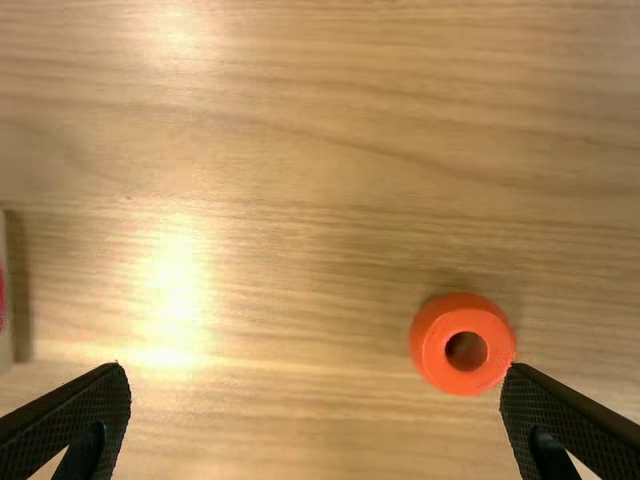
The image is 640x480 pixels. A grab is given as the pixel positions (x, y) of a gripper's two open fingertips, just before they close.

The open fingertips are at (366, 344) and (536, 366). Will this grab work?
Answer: Yes

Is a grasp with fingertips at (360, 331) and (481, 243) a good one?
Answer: No

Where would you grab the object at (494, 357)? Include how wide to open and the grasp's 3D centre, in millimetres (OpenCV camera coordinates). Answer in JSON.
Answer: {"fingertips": [[395, 376], [518, 292]], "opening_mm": 66, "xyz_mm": [63, 42, 173]}

